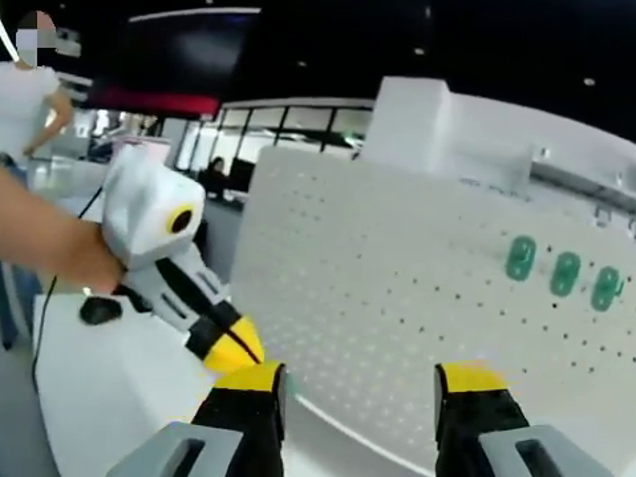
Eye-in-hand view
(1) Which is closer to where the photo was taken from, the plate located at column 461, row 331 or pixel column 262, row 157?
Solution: The plate located at column 461, row 331, it seems.
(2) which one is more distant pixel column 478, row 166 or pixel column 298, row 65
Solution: Pixel column 298, row 65 is the farther one.
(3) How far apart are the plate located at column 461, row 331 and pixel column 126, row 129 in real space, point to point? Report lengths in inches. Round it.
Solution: Looks like 179 inches.
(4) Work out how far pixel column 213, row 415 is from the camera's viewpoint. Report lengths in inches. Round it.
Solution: 3 inches.
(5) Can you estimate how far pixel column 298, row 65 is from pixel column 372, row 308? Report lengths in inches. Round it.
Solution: Just about 148 inches.
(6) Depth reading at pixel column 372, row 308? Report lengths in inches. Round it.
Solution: Looks like 13 inches.
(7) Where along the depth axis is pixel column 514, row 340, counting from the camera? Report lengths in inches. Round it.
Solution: 9 inches, roughly.
